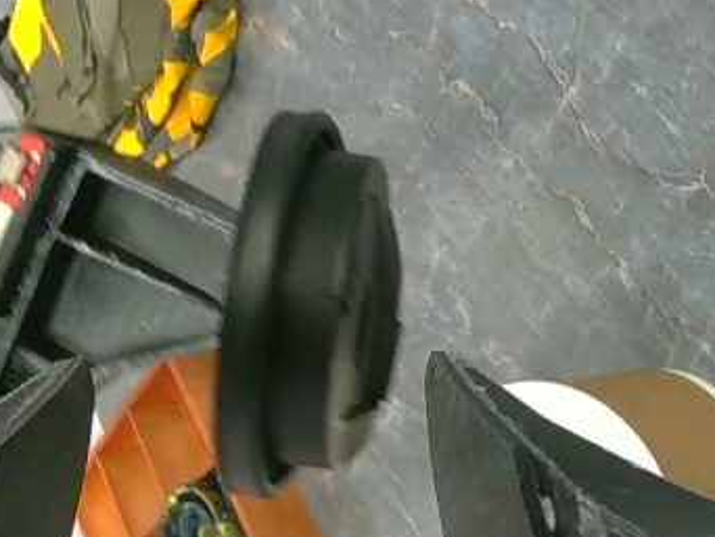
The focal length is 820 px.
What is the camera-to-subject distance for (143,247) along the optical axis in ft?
0.74

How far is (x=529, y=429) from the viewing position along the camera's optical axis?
10.7 centimetres

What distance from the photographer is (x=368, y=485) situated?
0.50 m

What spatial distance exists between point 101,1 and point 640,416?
48.1cm

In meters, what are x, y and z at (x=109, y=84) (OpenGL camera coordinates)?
(-0.189, 0.141, -0.610)

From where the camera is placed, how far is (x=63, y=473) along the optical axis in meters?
0.12

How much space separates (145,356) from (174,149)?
401mm

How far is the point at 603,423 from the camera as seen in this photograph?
28.0cm

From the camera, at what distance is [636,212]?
1.186 feet

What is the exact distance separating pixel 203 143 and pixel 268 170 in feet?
1.45

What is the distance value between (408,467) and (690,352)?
0.602 ft

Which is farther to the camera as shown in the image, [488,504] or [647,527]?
[488,504]

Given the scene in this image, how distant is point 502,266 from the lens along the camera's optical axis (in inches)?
16.29

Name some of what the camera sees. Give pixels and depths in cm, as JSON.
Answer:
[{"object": "lid", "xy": [312, 299], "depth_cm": 15.1}]

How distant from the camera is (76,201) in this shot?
0.21 m

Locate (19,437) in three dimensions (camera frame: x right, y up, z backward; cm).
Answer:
(-4.4, -2.2, -10.2)

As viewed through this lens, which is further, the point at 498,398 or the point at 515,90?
the point at 515,90

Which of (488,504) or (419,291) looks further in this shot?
(419,291)
